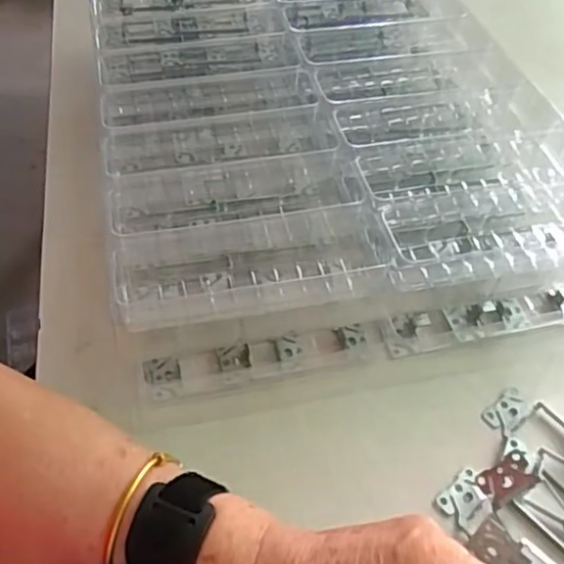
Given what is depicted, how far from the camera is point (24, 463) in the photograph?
328mm

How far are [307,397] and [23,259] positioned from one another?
3.615ft

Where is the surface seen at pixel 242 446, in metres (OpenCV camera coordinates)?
(-0.026, 0.101, 0.409)

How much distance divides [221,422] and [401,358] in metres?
0.134

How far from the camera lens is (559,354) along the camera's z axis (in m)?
0.460

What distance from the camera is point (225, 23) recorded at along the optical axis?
55.7 cm

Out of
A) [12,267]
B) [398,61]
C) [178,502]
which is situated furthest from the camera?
[12,267]

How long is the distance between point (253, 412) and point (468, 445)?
13.6cm

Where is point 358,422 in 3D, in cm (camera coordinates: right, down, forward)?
(4.8, 8.8, 42.3)

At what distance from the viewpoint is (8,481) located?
1.065 ft

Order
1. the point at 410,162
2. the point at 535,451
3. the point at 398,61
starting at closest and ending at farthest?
the point at 535,451 < the point at 410,162 < the point at 398,61

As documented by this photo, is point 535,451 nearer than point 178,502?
No

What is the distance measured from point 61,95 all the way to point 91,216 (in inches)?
7.50

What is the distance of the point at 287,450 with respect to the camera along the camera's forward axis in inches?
16.08

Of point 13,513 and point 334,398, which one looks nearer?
point 13,513

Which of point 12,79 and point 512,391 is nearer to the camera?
point 512,391

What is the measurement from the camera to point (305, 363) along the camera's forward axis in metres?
0.444

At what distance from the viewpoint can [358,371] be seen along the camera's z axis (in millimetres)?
444

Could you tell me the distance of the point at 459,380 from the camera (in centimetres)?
44.5

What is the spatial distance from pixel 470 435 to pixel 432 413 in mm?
25

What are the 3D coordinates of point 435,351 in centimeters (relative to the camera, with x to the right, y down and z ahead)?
(10.6, 4.6, 45.9)

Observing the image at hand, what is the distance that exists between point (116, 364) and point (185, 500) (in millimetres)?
143

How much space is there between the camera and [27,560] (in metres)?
0.323
